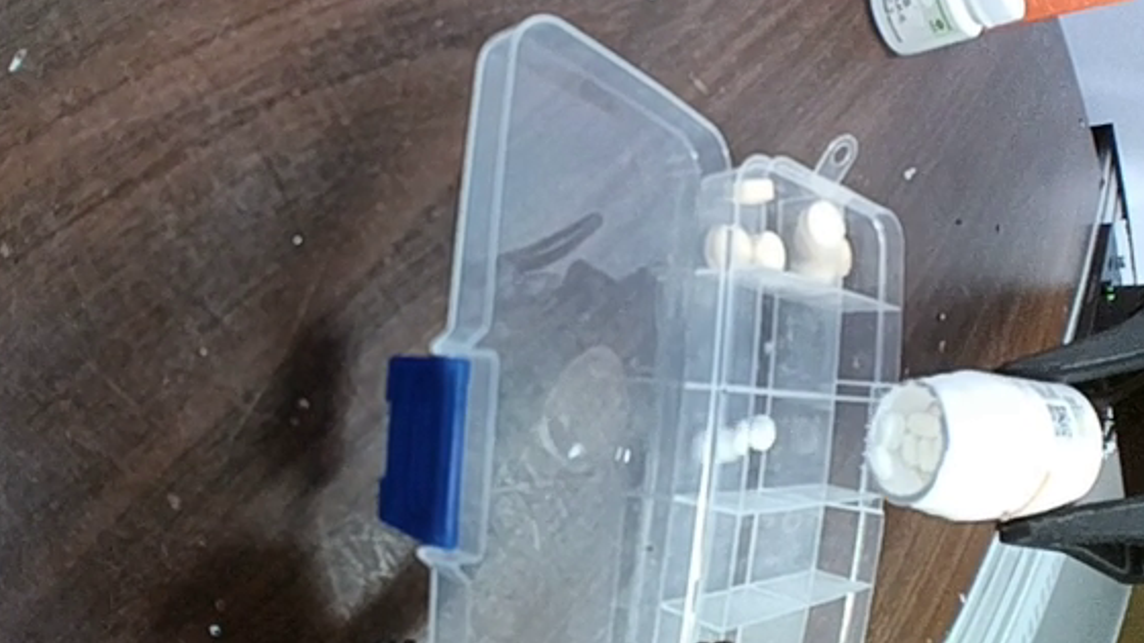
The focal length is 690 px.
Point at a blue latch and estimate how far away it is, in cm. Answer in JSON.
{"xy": [427, 386], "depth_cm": 8.9}
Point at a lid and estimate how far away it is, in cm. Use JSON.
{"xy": [536, 509], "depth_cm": 12.4}
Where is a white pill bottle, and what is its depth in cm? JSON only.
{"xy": [963, 443], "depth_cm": 11.3}
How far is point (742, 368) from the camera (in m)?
0.144
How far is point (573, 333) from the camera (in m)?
0.129
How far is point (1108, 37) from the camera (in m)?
0.406
